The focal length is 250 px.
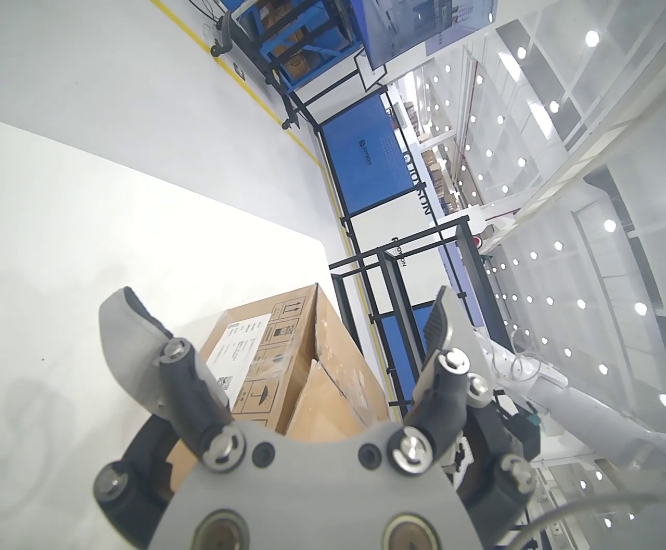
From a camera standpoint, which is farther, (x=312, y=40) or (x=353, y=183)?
(x=353, y=183)

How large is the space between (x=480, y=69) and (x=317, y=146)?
298.4 cm

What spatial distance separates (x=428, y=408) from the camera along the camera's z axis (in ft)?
0.230

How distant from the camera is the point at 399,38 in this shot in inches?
81.65

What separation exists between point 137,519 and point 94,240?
285mm

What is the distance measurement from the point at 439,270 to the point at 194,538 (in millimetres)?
3173

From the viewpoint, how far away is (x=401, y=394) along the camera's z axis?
290.6 centimetres

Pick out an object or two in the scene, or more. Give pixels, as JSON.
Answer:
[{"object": "white shipping label", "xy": [244, 344]}]

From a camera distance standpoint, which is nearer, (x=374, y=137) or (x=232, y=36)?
(x=232, y=36)

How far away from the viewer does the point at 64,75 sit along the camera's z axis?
2.591 feet

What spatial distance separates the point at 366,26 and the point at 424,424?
2.825 meters

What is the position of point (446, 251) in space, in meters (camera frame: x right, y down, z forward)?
(1.474, -0.323, 2.842)

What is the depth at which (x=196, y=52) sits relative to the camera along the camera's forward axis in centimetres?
156.9

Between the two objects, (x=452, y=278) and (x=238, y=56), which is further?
(x=452, y=278)

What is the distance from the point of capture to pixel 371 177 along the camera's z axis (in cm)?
318.3

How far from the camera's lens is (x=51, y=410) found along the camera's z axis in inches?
7.08

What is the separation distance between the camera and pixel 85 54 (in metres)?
0.874

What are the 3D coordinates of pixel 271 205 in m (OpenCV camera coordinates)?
(-0.349, -0.555, 1.870)
